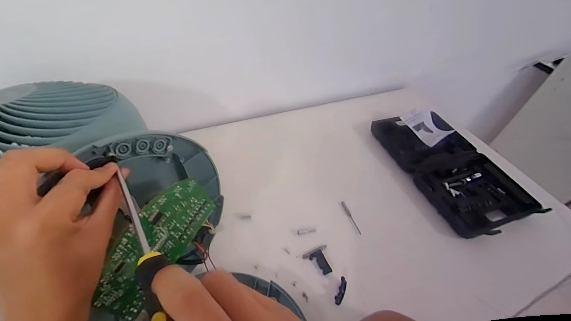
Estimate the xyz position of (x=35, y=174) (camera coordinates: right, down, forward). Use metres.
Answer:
(-0.180, 0.010, 0.200)

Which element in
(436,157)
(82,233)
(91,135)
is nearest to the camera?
(82,233)

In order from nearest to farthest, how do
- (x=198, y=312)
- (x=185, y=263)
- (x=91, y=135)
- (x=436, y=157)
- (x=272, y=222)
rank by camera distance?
(x=198, y=312)
(x=91, y=135)
(x=185, y=263)
(x=272, y=222)
(x=436, y=157)

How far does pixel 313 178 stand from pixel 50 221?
44.9cm

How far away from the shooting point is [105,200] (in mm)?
244

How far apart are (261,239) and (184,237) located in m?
0.201

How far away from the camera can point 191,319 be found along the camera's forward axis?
0.455 feet

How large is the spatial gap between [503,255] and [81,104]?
2.266 feet

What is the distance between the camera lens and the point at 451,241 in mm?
518

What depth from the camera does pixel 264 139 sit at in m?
0.638

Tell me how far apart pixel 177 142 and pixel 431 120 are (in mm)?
626

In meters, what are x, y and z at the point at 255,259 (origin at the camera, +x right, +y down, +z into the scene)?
(-0.050, 0.167, 0.469)

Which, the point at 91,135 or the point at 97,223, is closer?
the point at 97,223

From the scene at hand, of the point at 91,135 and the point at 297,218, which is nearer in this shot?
the point at 91,135

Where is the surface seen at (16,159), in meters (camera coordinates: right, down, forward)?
(-0.186, 0.000, 0.192)

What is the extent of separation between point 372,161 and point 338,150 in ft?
0.269

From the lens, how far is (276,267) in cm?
45.7

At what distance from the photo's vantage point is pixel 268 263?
0.462 meters

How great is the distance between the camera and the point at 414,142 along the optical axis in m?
0.665

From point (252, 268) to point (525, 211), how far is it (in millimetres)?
543

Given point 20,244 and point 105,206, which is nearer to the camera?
point 20,244

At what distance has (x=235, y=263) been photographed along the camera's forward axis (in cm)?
46.2

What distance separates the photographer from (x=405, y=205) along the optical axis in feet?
1.878
